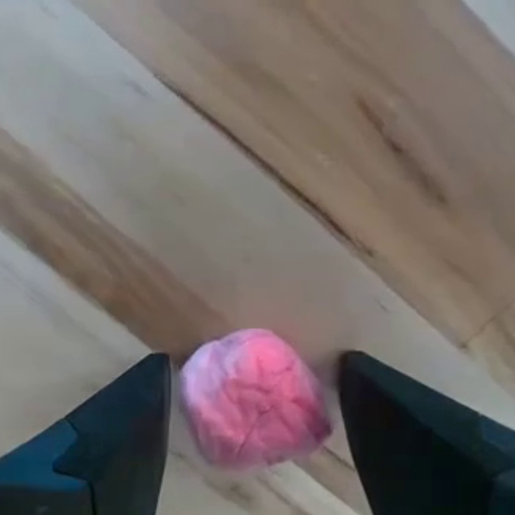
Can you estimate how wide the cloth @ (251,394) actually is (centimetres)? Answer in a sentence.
From the image, the width of the cloth @ (251,394) is estimated at 2.6 cm.
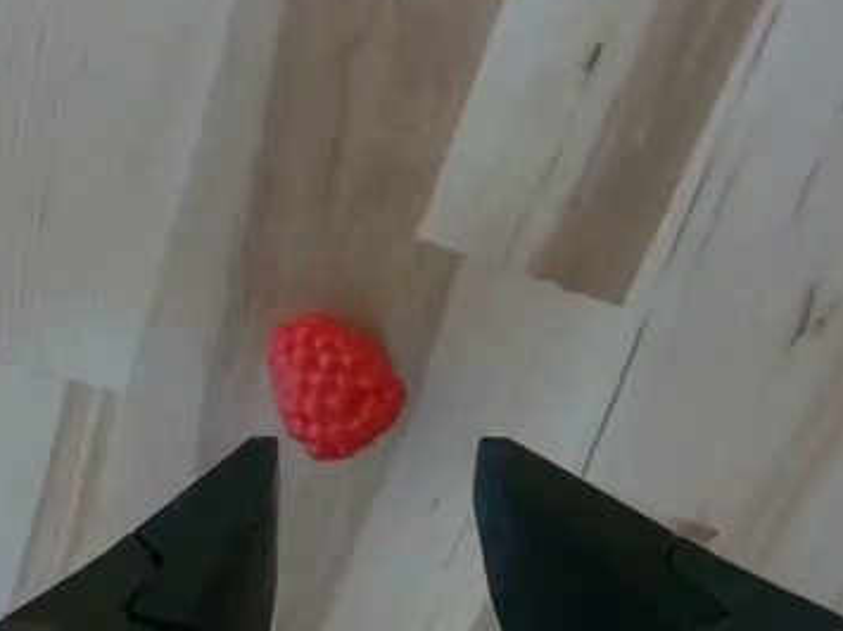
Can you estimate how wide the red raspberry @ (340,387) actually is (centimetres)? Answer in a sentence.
From the image, the width of the red raspberry @ (340,387) is estimated at 2.2 cm.
